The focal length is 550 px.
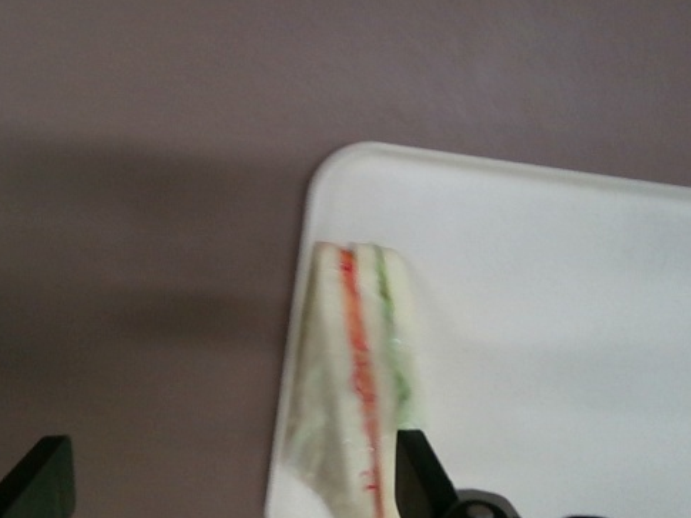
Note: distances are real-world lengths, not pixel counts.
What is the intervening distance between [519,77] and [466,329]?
0.15 m

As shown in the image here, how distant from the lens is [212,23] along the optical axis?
28.9cm

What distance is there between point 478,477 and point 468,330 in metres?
0.10

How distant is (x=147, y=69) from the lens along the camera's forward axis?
0.29m

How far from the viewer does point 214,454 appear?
35.1 cm

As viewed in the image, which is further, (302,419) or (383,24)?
(302,419)

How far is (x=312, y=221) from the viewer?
31.5cm

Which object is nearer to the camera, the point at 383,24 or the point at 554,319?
the point at 383,24

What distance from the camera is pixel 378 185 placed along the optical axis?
0.31 metres

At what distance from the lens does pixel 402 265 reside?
1.069 feet

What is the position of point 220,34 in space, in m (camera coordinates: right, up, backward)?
(-0.067, 0.120, -0.291)

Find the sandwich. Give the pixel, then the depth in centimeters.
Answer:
[356, 376], 28.5 centimeters

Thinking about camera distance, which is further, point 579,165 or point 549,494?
point 549,494

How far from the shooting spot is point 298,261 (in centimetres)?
32.3

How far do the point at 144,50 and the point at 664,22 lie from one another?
280mm

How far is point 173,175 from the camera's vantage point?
307 millimetres

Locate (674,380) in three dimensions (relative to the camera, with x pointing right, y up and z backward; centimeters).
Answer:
(20.3, -7.5, -35.4)

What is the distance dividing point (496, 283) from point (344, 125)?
129mm
